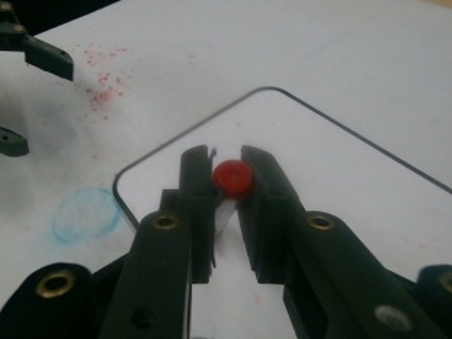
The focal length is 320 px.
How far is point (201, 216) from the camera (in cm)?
7.9
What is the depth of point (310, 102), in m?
0.254
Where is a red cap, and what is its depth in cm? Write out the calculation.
Position in the image: (231, 175)
Opposite edges: (212, 179), (252, 179)
Size in the image = 252 - 212 = 40 px
Physical size ≈ 1.1 cm
Depth = focal length × physical size / size in the image = 320 × 1.1 / 40 = 8.8 cm
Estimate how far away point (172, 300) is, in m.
0.052
